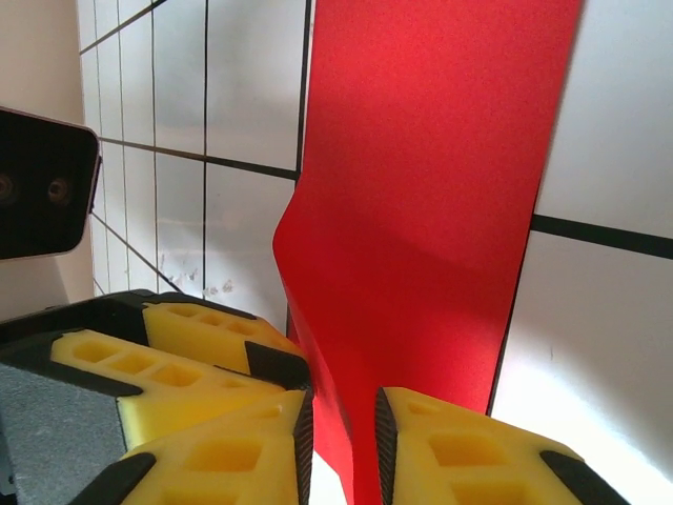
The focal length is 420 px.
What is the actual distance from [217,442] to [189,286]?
23.6 cm

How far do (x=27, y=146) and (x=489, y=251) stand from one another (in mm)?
133

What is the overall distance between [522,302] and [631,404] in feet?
0.101

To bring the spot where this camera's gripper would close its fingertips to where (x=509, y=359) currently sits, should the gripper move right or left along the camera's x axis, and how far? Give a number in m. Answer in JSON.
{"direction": "right", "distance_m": 0.044}

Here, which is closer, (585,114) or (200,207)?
(585,114)

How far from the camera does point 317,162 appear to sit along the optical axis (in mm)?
165

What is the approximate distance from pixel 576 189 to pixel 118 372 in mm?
115

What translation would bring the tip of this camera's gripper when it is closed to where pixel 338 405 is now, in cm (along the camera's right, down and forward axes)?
(-0.1, 2.6, 7.5)

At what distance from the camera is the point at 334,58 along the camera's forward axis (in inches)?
5.91

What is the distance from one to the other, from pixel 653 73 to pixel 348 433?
0.145m

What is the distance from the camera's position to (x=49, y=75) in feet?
1.769

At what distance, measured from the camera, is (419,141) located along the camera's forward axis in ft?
0.410

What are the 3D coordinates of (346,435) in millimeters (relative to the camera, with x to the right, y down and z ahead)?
(4, 70, 164)

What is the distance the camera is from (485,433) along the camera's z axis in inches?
2.70

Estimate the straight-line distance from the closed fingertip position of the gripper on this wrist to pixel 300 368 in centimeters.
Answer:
3.8

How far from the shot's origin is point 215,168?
240mm

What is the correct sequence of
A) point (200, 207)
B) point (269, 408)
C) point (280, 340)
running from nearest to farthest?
point (269, 408), point (280, 340), point (200, 207)

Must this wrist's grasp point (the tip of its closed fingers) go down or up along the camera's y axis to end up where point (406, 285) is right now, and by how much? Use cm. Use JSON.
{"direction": "up", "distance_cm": 2.5}

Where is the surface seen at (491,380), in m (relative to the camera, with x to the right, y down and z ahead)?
(0.043, 0.034, 0.114)

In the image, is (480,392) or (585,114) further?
(480,392)

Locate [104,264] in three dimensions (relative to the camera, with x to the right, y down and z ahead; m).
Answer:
(-0.299, 0.010, 0.533)

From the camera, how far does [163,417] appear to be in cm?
9.1

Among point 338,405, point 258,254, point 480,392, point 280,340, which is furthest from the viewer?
point 258,254

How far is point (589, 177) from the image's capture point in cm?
9.0

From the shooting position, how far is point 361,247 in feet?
0.491

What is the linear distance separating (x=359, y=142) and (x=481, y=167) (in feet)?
0.162
